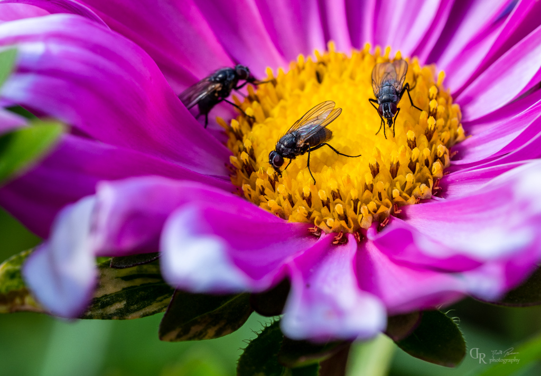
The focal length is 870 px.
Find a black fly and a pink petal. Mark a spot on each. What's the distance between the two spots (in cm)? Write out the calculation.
Black fly: at (307, 136), depth ~ 7.4 cm
Pink petal: at (227, 244), depth ~ 5.8 cm
Difference across the image ~ 1.0 cm
Depth difference = 7.4 - 5.8 = 1.6 cm
Total distance = sqrt(difference across the image**2 + depth difference**2) = sqrt(1.0**2 + 1.6**2) = 1.9 cm
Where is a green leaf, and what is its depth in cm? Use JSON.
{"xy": [203, 316], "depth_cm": 6.0}
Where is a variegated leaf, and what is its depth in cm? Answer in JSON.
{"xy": [129, 292], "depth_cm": 6.2}
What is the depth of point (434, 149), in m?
0.075
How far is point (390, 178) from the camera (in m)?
0.072
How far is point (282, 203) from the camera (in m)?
0.073
